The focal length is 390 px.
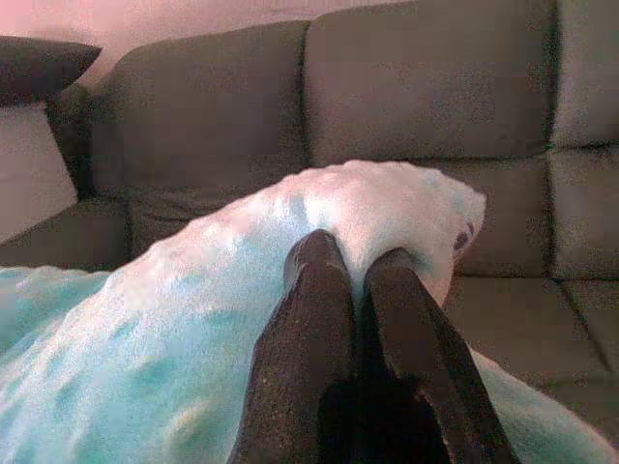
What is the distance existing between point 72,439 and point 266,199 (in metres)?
0.09

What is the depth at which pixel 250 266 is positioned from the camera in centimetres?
11.4

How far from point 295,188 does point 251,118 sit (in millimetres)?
815

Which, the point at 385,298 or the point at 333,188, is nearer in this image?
the point at 385,298

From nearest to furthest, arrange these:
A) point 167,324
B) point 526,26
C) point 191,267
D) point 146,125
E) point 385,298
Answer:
point 385,298
point 167,324
point 191,267
point 526,26
point 146,125

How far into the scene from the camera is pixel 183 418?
0.255ft

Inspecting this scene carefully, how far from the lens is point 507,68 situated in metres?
0.79

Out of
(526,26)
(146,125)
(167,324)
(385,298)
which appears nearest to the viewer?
(385,298)

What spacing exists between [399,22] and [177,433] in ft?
2.98

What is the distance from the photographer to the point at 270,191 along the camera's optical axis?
0.481 ft

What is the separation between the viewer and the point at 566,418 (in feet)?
0.27

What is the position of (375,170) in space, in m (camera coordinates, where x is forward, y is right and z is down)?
(0.145, 0.023, -0.022)

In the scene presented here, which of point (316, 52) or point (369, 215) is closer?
point (369, 215)

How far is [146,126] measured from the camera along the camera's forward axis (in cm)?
96.6

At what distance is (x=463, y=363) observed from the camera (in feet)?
0.21

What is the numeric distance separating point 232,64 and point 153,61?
0.716ft

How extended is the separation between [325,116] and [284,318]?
0.88 meters

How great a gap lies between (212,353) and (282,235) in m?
0.04

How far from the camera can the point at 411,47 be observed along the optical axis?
2.659ft

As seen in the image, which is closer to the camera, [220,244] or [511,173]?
[220,244]

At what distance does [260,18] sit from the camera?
1.03 m

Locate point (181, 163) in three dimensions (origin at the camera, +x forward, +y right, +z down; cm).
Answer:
(95.3, -31.8, -16.1)

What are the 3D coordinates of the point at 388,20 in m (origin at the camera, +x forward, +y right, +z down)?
(0.828, 0.160, -0.443)
